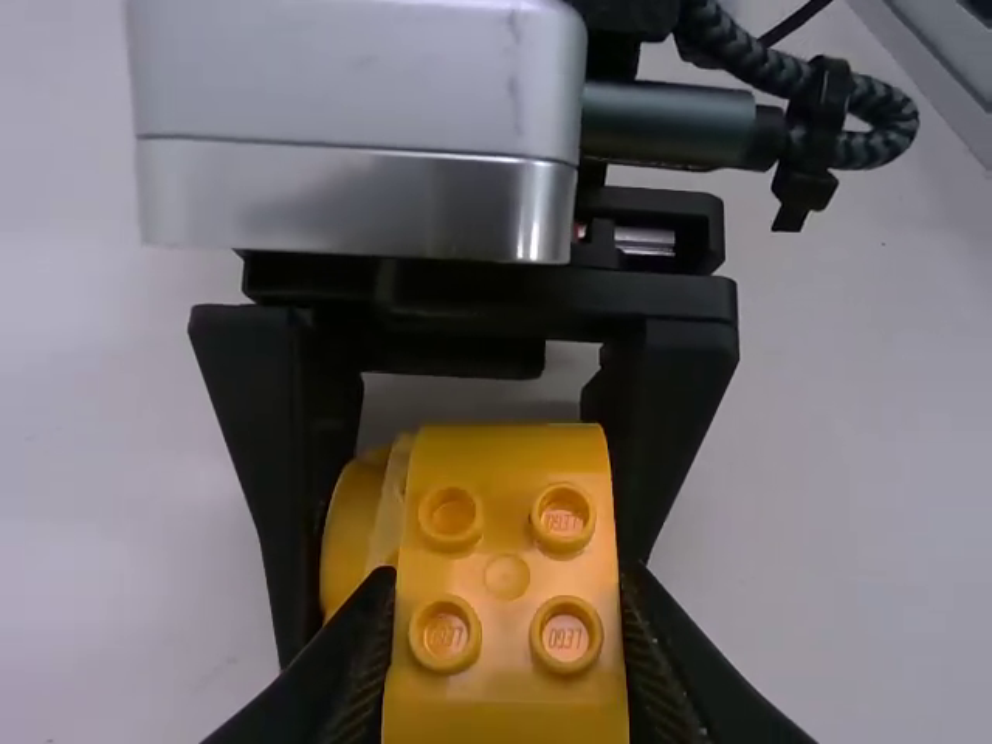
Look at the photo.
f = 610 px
From fingertips to the yellow four-stud brick @ x=507, y=575, what's the distance, in cm? Reply in plain English. -> I'd put it at 1.0 centimetres.
